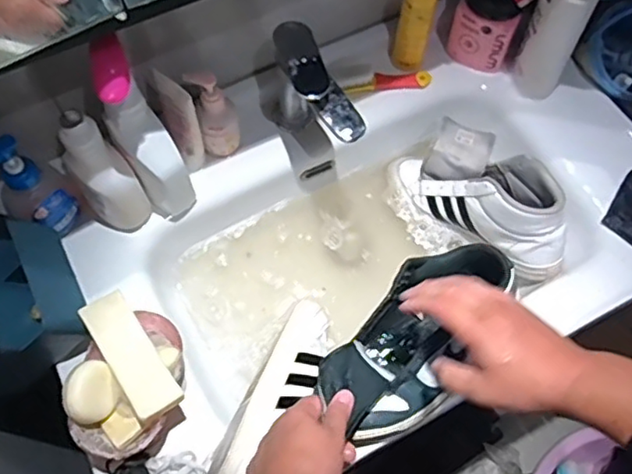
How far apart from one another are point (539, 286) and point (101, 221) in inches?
23.15

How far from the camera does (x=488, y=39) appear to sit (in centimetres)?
84.8

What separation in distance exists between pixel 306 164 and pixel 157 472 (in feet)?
1.441

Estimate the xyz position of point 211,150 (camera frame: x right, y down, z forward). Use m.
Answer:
(-0.140, -0.117, 0.820)

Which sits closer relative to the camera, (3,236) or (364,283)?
(3,236)

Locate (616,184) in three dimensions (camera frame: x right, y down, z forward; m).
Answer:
(0.407, -0.071, 0.829)

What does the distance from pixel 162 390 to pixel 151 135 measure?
281 millimetres

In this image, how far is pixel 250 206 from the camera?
85.3 centimetres

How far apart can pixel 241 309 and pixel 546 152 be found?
0.481 m

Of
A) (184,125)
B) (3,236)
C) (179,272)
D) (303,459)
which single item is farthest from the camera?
(179,272)

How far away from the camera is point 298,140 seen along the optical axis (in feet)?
2.808

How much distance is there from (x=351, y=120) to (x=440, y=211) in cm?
22.8

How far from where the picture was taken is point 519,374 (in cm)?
50.0

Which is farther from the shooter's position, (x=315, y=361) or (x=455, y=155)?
(x=455, y=155)

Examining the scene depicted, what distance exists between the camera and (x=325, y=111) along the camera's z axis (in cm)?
71.2

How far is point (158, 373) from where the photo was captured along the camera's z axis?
622 millimetres

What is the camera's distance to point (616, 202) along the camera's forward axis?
796 millimetres

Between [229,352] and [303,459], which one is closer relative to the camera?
[303,459]

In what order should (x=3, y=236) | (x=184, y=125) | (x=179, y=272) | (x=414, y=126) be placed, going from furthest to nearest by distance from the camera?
(x=414, y=126)
(x=179, y=272)
(x=184, y=125)
(x=3, y=236)

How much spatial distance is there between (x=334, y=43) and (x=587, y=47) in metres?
0.358

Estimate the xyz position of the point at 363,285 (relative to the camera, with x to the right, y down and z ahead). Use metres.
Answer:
(0.068, 0.069, 0.860)

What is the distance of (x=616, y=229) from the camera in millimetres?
794

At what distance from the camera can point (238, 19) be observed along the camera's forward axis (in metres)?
0.816
